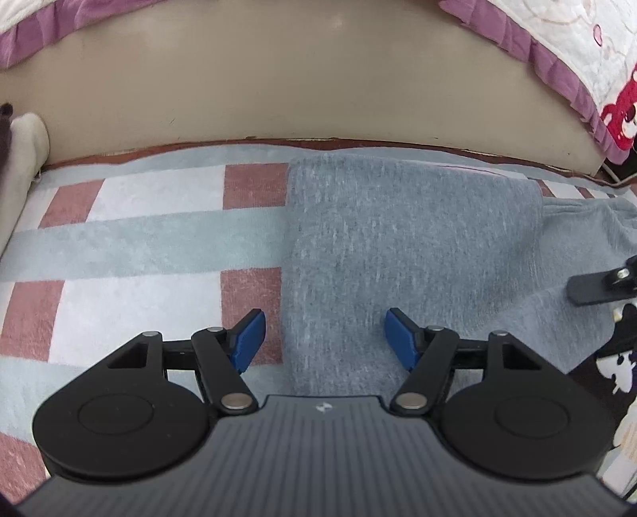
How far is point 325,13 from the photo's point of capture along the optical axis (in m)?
0.219

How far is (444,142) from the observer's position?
37.3 centimetres

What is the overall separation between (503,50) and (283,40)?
0.283 meters

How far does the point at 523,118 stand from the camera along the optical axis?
1.133 feet

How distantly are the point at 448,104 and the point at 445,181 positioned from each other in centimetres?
21.8

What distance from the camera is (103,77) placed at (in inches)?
8.31

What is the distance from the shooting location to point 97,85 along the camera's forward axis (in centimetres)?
21.5

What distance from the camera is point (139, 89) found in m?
0.238

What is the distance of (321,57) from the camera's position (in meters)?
0.262

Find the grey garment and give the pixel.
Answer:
[398,255]

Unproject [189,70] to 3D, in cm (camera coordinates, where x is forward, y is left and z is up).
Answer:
(23.9, 13.4, 19.9)

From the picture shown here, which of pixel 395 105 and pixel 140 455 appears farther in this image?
pixel 395 105

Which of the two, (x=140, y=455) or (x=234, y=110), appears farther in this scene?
(x=234, y=110)

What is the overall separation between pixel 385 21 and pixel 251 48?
0.145 m

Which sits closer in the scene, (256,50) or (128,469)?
(128,469)

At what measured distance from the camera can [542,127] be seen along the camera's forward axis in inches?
14.11

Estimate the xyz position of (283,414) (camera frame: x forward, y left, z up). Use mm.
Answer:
(61, 8, -35)

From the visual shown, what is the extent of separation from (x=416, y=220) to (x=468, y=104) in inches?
10.77
